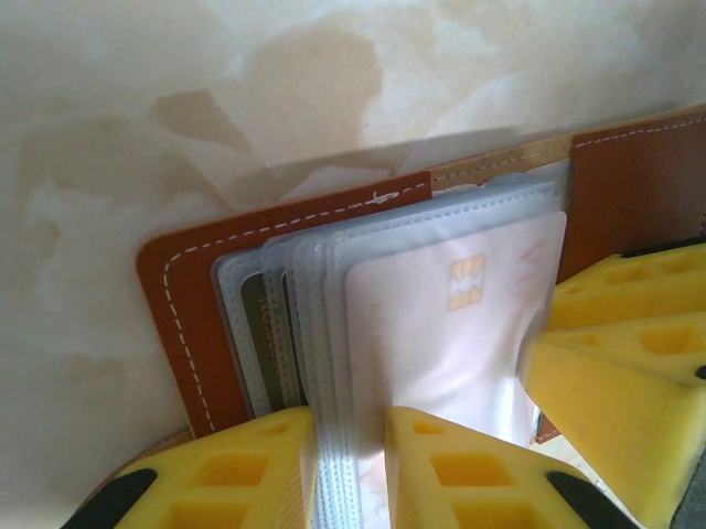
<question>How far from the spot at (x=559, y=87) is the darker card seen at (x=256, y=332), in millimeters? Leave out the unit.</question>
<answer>88</answer>
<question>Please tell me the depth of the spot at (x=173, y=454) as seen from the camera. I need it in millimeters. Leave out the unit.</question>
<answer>68</answer>
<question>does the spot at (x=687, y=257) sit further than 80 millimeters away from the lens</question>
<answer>Yes.</answer>
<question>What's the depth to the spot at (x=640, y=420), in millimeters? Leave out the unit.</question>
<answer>80</answer>
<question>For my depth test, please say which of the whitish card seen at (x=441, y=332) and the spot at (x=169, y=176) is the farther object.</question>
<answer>whitish card seen at (x=441, y=332)</answer>
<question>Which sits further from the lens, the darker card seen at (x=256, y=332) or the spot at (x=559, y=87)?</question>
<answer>spot at (x=559, y=87)</answer>
